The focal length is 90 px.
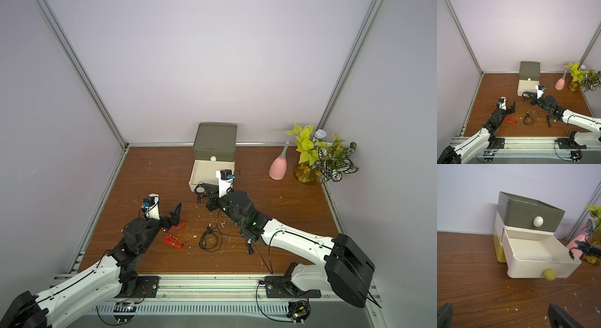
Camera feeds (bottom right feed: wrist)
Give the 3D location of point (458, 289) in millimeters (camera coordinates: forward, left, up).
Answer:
(225, 170, -113)

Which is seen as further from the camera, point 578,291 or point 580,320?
point 578,291

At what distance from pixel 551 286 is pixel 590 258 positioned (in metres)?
0.390

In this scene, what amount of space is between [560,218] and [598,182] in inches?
22.67

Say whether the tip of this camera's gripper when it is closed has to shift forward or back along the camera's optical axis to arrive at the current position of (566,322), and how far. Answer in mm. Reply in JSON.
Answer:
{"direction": "back", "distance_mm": 20}

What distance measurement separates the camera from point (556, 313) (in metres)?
0.079

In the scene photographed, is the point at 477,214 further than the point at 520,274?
Yes

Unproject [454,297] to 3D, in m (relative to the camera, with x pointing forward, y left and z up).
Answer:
(0.205, 0.166, -0.124)

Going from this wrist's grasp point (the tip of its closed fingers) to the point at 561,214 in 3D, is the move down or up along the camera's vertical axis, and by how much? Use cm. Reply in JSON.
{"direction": "up", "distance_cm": 15.2}

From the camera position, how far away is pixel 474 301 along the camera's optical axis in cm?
21.4

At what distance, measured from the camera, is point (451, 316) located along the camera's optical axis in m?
0.075

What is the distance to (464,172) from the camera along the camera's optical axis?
0.383m

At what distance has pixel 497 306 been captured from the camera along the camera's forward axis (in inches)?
8.92

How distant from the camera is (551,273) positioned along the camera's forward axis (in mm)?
236

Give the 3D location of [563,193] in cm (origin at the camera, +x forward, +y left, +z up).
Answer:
(64.6, -25.8, 29.4)

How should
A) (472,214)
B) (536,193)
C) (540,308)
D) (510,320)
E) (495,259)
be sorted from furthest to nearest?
(536,193) → (472,214) → (495,259) → (540,308) → (510,320)

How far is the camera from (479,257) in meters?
0.356

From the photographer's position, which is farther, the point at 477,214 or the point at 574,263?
the point at 477,214

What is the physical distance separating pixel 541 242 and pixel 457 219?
0.441 metres

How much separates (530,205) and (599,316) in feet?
1.260

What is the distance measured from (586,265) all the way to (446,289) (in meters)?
0.673

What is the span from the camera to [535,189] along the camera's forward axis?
0.557 metres

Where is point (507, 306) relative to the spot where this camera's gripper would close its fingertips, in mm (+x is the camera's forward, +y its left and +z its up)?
(146, 14, -95)

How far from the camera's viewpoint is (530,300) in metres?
0.277

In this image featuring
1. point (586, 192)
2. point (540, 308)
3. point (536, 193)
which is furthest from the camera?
point (586, 192)

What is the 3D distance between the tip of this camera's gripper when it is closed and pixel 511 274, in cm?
13.8

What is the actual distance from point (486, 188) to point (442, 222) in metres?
0.283
